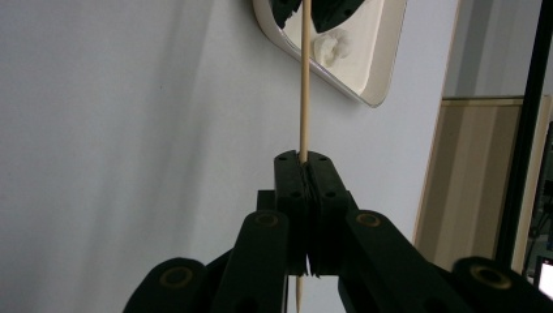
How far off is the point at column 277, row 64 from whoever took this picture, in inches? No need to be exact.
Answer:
6 in or so.
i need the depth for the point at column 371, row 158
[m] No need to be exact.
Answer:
0.27 m or so.
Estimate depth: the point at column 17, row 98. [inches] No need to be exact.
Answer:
Roughly 3 in.
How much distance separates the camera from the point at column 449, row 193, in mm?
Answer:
That's 1248 mm.
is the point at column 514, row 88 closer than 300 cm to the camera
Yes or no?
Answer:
yes
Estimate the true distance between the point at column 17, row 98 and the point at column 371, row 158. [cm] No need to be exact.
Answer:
Around 25 cm, point to point.
